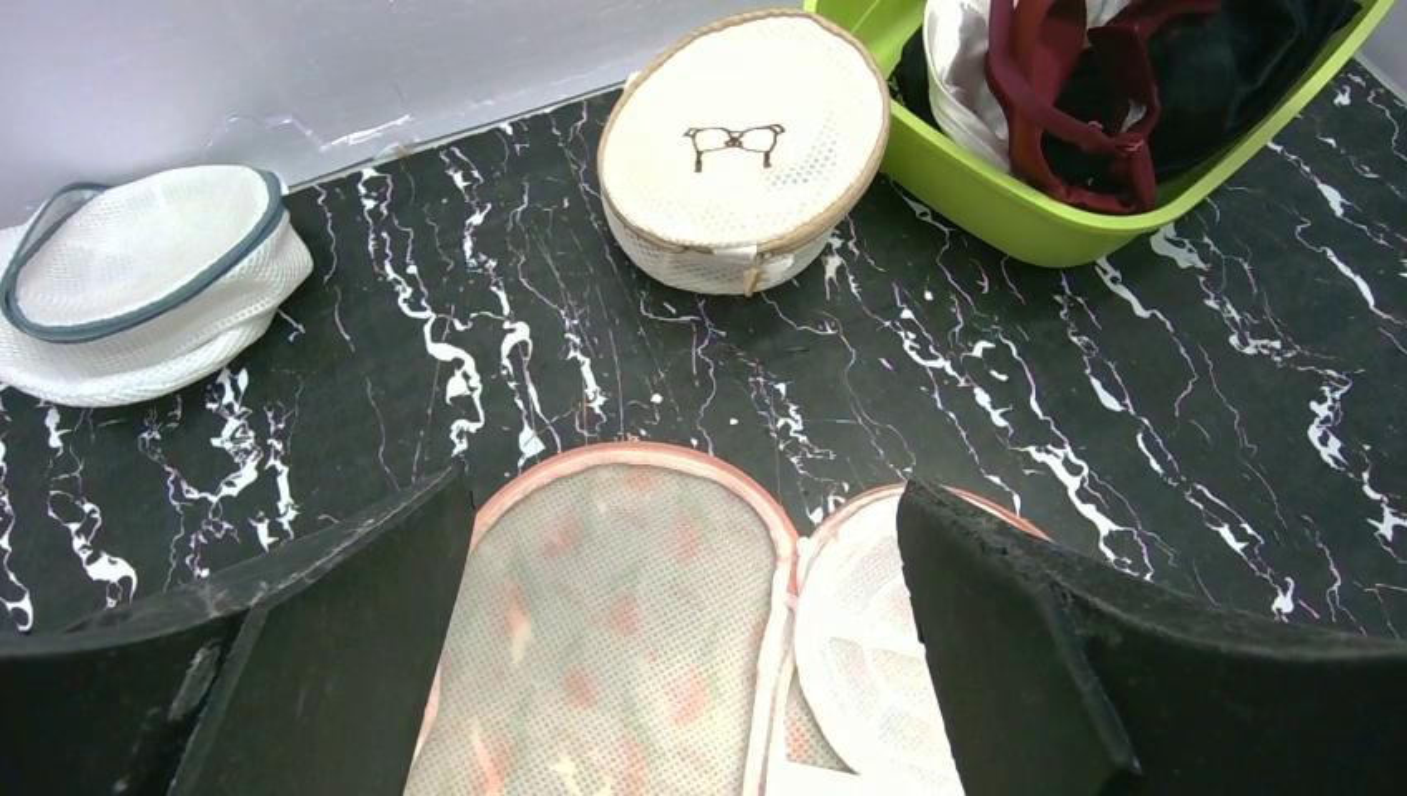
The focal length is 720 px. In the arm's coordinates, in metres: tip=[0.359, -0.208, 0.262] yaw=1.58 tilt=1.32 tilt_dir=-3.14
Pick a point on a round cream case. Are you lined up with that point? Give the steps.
Round cream case: pixel (744, 146)
Going straight down, the gripper lands at: (689, 645)
Error right in the picture ≈ 0.030 m
Error up in the picture ≈ 0.247 m
Picture right, in the arm's axes = (cos(yaw), sin(yaw)) = (cos(1.58), sin(1.58)) = (-0.009, 1.000)
Picture up, in the arm's axes = (-sin(yaw), cos(yaw)) = (-1.000, -0.009)
Move = error right × picture right + error up × picture up = 0.030 × (-0.009, 1.000) + 0.247 × (-1.000, -0.009) = (-0.247, 0.028) m
Goal = tip + move = (0.359, -0.208) + (-0.247, 0.028) = (0.112, -0.180) m
Length of the move = √((-0.247)² + 0.028²) = 0.249 m
Lined up (within 0.02 m)? 0.249 ≥ 0.02, so no
